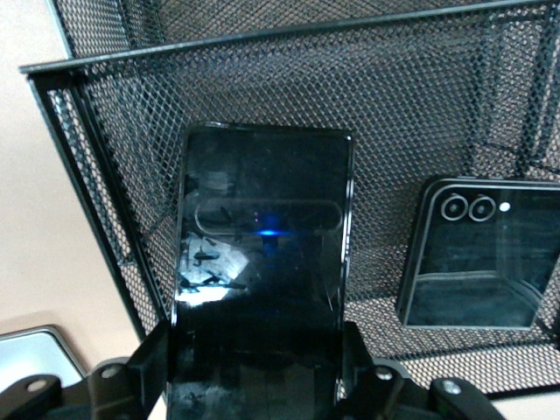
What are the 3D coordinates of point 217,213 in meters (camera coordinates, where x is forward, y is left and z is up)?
(0.137, 0.026, -0.001)

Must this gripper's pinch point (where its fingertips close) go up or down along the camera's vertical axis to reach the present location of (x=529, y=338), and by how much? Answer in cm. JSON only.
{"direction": "down", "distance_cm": 2.3}

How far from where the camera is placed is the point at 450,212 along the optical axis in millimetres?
158

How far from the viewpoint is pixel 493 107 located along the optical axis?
26.8 cm

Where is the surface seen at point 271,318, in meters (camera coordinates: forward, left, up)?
(0.138, 0.004, -0.044)

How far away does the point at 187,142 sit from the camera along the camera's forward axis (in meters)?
0.134

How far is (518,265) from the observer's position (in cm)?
16.8

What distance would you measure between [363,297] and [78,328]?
0.295 metres

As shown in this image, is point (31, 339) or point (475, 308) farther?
point (31, 339)

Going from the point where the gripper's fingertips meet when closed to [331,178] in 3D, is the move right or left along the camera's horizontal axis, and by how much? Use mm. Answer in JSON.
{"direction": "right", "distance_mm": 31}

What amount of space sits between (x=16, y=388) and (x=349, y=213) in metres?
0.124

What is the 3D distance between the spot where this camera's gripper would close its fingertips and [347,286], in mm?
164

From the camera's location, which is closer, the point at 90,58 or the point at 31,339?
the point at 90,58

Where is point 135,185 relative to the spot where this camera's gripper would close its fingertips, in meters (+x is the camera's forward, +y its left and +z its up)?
(0.009, 0.065, 0.073)

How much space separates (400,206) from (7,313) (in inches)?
15.77

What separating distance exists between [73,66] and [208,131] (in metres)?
0.048

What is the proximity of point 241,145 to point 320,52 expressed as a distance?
158mm

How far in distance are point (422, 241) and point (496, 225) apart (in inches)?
1.40

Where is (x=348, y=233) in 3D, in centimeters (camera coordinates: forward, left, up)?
(14.0, -2.7, -0.9)

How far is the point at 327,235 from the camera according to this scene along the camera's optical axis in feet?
0.454

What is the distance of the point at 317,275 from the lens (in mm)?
138

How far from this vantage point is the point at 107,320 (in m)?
0.350

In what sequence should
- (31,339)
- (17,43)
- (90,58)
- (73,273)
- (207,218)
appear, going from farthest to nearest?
(31,339) → (73,273) → (17,43) → (207,218) → (90,58)

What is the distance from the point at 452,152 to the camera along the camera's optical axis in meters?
0.287

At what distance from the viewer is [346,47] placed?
252 mm

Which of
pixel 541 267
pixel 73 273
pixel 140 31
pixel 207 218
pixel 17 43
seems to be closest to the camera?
pixel 207 218

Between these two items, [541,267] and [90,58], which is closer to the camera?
[90,58]
